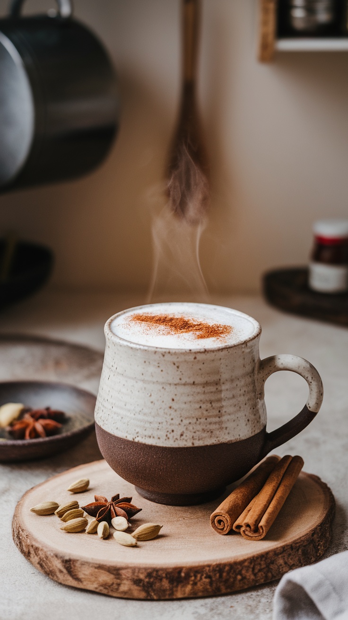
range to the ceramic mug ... 513 mm
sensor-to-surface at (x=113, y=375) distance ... 530 mm
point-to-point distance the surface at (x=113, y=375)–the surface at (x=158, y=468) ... 55 mm
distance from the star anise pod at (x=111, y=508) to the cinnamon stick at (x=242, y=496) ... 71 mm
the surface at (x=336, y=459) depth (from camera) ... 654 mm
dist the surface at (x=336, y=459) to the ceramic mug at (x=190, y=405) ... 179 mm
